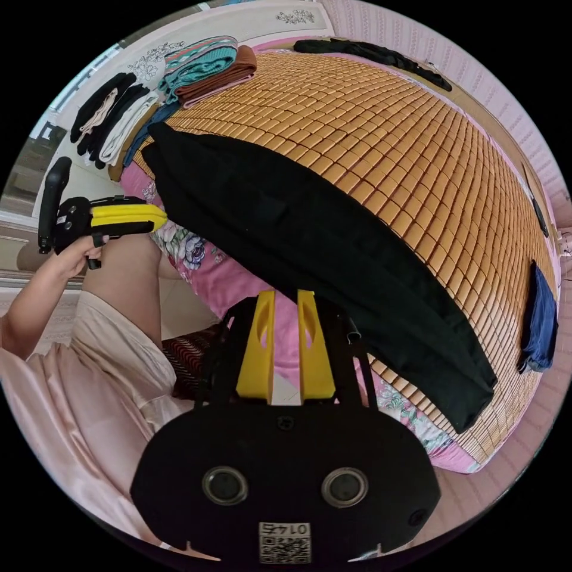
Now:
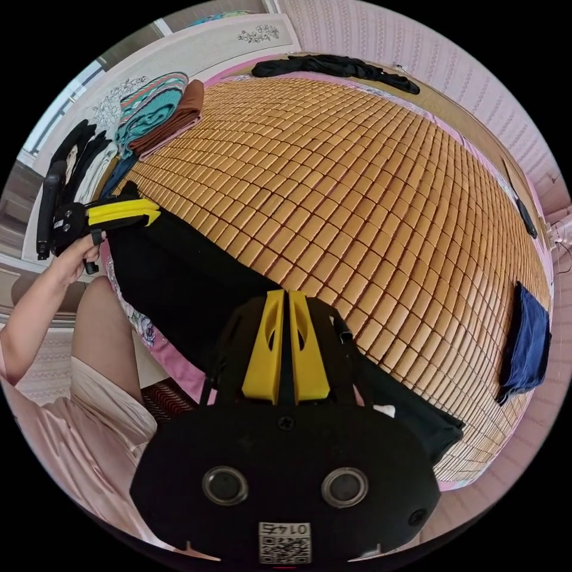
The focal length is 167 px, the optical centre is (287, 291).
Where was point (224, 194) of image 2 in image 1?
[300, 129]
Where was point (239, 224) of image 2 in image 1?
[320, 151]
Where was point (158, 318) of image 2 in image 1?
[217, 230]
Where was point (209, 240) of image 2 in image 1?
[289, 159]
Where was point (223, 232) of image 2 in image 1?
[304, 155]
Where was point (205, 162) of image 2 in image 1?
[273, 105]
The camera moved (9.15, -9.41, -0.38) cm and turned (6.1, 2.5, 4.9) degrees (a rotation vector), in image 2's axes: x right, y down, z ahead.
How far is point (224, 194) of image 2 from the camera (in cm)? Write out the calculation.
Same point in image 1: (300, 129)
Lens distortion: too large to triangulate
Depth by eye ≈ 23.3 cm
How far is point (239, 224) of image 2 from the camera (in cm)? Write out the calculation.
Same point in image 1: (320, 151)
Lens distortion: too large to triangulate
Depth by eye ≈ 22.0 cm
